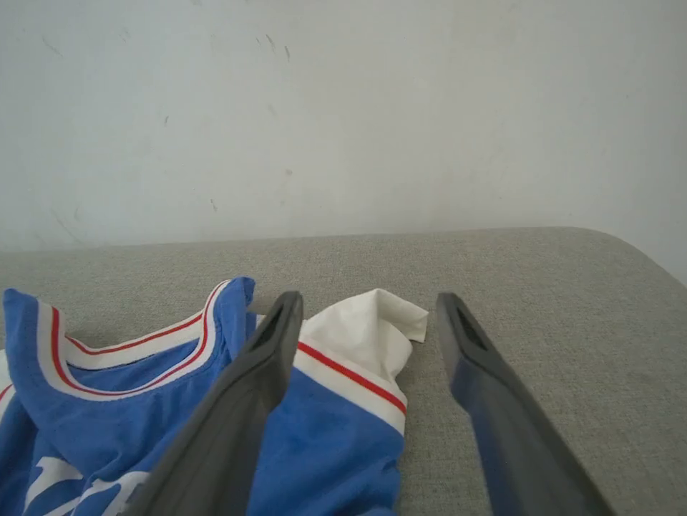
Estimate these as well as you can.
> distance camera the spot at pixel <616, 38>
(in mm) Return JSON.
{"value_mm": 395}
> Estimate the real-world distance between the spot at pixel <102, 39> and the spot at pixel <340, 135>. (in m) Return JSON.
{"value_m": 0.307}
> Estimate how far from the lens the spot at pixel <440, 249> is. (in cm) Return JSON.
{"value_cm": 38.1}
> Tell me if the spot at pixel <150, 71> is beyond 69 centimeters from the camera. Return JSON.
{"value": false}
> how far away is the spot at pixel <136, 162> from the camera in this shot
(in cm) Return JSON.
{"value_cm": 53.9}
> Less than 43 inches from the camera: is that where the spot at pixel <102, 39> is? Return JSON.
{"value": true}
